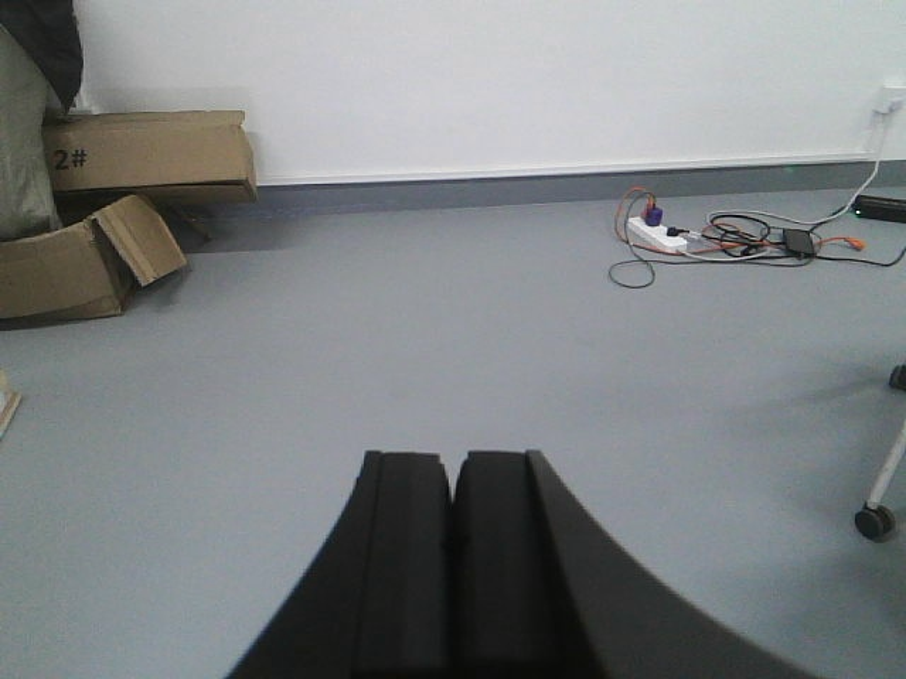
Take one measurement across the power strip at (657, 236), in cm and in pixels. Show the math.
Physical span ≈ 19.7 cm
Edge pixels: (628, 226), (686, 246)
Span in the image = √((686 - 628)² + (246 - 226)²) = 61 px
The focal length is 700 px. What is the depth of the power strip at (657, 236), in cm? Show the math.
Depth = focal length · physical span / span in the image = 700 · 19.7 / 61 = 226.1 cm
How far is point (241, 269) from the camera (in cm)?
202.9
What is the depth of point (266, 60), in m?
2.053
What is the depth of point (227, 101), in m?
2.104
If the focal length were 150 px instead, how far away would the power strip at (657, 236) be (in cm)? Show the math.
Depth = focal length · physical span / span in the image = 150 · 19.7 / 61 = 48.4 cm
